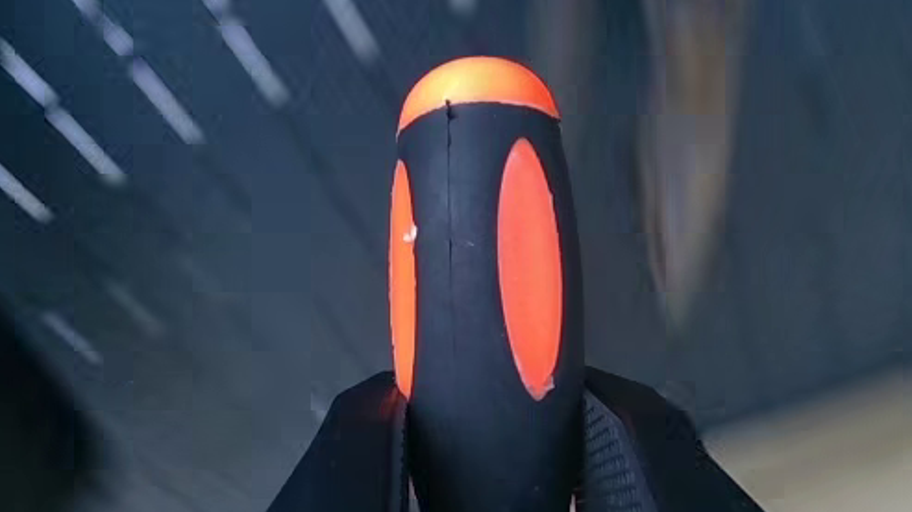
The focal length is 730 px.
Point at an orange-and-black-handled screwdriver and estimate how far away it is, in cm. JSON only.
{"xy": [485, 257], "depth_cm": 8.3}
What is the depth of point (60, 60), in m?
0.161
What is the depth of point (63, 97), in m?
0.167
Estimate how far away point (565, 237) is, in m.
0.087
